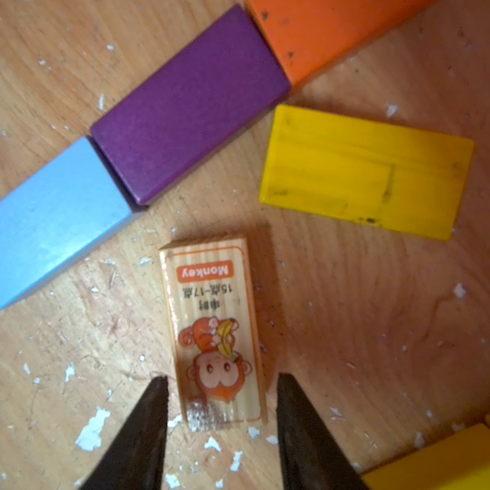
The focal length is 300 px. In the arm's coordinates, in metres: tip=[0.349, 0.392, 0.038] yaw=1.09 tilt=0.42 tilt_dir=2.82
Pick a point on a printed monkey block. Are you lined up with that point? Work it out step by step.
Printed monkey block: at (211, 333)
Going straight down, the gripper lands at: (227, 386)
Gap right in the image: about -0.006 m
Gap up in the image: about 0.017 m
Image right, in the arm's axes = (cos(yaw), sin(yaw)) = (cos(1.09), sin(1.09)) = (0.462, 0.887)
Image up, in the arm's axes = (-sin(yaw), cos(yaw)) = (-0.887, 0.462)
Move = gap right * image right + gap up * image up = -0.006 * (0.462, 0.887) + 0.017 * (-0.887, 0.462) = (-0.018, 0.003) m
New position = tip + move = (0.349, 0.392) + (-0.018, 0.003) = (0.331, 0.395) m
Distance to move = sqrt((-0.018)^2 + 0.003^2) = 0.018 m
Lined up (within 0.02 m)? 0.018 < 0.02, so yes
